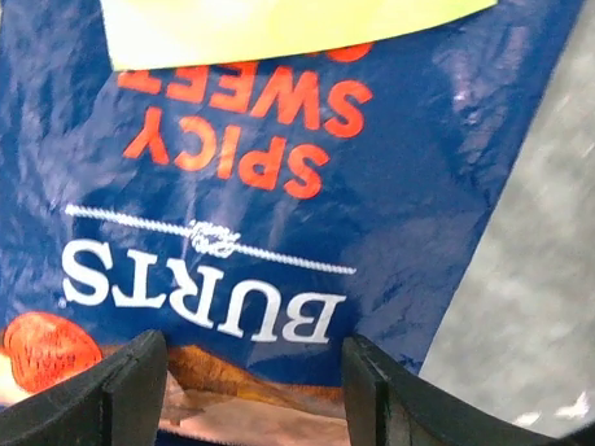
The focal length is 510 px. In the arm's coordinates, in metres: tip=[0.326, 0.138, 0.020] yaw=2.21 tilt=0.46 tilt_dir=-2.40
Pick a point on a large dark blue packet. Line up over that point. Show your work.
Large dark blue packet: at (267, 210)
Spot straight below the gripper: (262, 335)
Offset right in the image ≈ 0.002 m
Offset up in the image ≈ 0.037 m
Image right, in the arm's axes = (cos(yaw), sin(yaw)) = (cos(2.21), sin(2.21)) = (-0.597, 0.803)
Image up, in the arm's axes = (-sin(yaw), cos(yaw)) = (-0.803, -0.597)
Move = offset right * image right + offset up * image up = 0.002 * (-0.597, 0.803) + 0.037 * (-0.803, -0.597) = (-0.031, -0.020) m
New position = tip + move = (0.326, 0.138) + (-0.031, -0.020) = (0.295, 0.118) m
Distance to move = sqrt((-0.031)^2 + (-0.020)^2) = 0.037 m
Lined up to begin with (within 0.02 m)? 0.037 >= 0.02, so no
